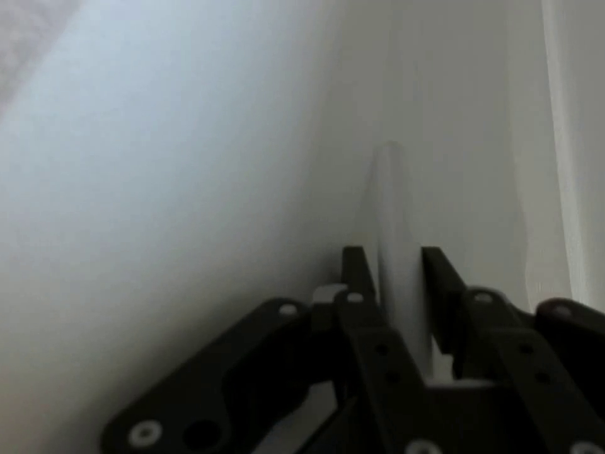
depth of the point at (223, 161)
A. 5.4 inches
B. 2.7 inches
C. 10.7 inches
A.
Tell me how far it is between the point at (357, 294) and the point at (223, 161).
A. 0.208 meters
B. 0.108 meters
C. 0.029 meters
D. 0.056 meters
D.
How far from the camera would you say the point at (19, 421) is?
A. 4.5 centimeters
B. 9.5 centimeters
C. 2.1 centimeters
B.
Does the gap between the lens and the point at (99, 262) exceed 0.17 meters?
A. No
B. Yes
A.
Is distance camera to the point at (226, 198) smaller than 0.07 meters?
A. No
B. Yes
A.
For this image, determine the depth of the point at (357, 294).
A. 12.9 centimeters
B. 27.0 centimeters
A.
